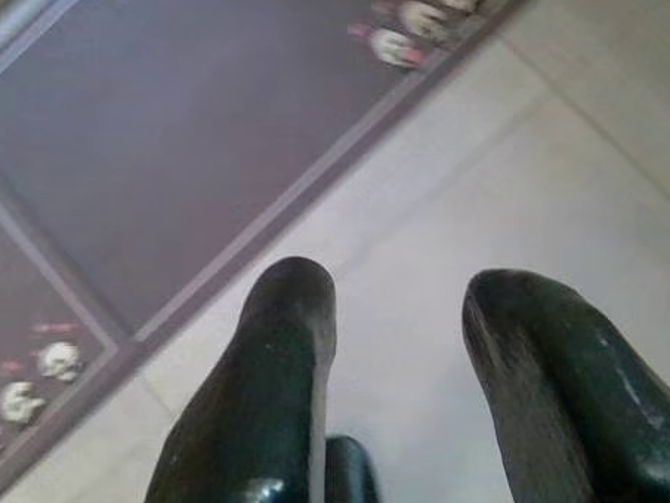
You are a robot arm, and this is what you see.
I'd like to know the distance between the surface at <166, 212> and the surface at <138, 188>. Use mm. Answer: ~48 mm
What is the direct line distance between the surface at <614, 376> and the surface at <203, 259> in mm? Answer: ~648 mm
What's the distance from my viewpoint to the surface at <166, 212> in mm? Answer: ~701 mm
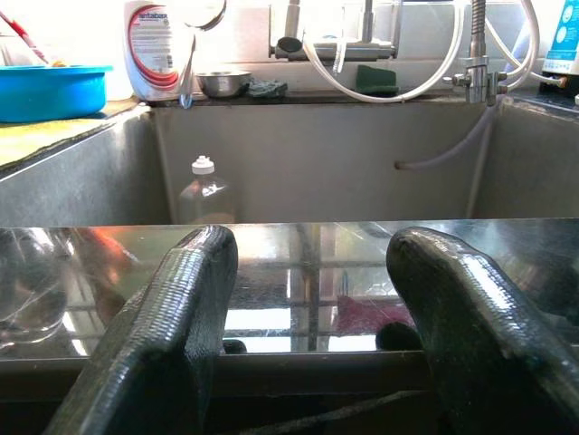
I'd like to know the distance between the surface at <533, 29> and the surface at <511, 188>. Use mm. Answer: ~195 mm
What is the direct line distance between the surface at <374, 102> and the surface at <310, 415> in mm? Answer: ~497 mm
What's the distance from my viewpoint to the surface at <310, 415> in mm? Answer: ~98 mm
